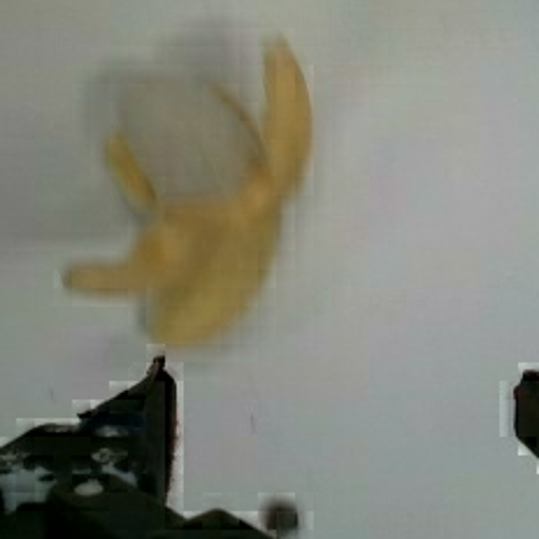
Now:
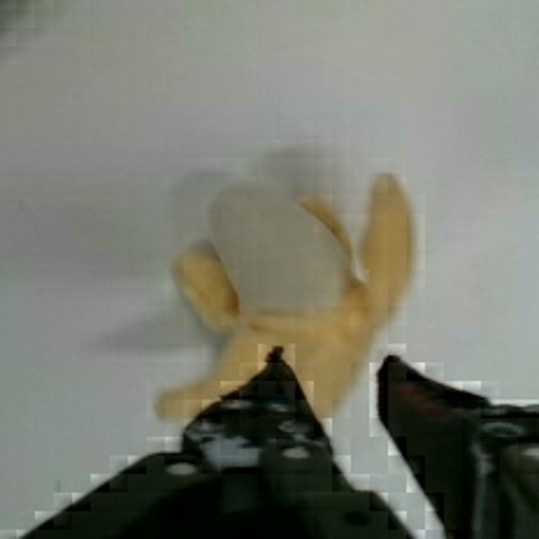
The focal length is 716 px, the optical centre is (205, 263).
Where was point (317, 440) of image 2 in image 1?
on the gripper
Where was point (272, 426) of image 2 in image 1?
on the gripper
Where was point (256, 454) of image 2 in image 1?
on the gripper
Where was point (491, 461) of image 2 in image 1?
on the gripper
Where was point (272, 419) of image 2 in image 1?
on the gripper
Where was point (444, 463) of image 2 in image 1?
on the gripper
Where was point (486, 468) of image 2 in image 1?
on the gripper
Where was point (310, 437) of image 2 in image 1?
on the gripper
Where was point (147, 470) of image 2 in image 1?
on the gripper
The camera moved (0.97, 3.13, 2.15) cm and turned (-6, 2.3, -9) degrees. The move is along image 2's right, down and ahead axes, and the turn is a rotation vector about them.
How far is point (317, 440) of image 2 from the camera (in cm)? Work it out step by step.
Match in image 1: it moves with the camera, so can't triangulate
Estimated depth ≈ 12.1 cm
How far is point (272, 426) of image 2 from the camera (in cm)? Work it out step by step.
Match in image 1: it moves with the camera, so can't triangulate
Estimated depth ≈ 12.5 cm
